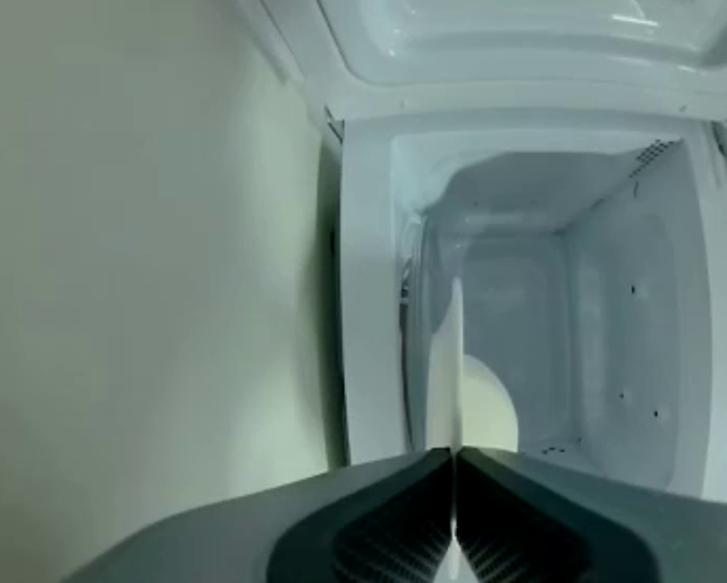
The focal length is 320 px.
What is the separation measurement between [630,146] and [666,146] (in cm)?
2.5

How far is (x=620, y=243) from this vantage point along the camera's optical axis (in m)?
0.222

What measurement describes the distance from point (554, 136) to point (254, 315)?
0.575 ft

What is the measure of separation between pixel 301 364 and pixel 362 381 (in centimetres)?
3.2

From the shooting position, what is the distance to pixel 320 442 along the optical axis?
0.173 m

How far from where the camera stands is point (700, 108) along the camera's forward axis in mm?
92

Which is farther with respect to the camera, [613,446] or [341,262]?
[613,446]

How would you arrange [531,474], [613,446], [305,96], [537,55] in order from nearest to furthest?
[531,474]
[537,55]
[305,96]
[613,446]

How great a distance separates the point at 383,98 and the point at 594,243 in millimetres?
272

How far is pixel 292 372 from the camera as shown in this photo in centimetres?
15.7

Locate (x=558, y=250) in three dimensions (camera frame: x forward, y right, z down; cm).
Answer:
(35.1, 24.5, -5.5)

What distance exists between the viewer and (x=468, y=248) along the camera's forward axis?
0.394 m

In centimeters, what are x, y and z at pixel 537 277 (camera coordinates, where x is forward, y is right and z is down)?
(36.5, 22.1, -1.8)

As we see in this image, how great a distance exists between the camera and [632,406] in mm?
215

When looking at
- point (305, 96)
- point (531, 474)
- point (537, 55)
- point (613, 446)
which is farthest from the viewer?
point (613, 446)

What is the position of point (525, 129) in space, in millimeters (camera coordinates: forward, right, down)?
(142, 81, -88)

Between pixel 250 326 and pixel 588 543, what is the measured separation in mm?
129

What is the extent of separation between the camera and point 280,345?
149mm

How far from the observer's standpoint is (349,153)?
0.167m

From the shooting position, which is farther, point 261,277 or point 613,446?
point 613,446

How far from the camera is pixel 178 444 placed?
0.091m

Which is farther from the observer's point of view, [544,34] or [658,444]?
[658,444]
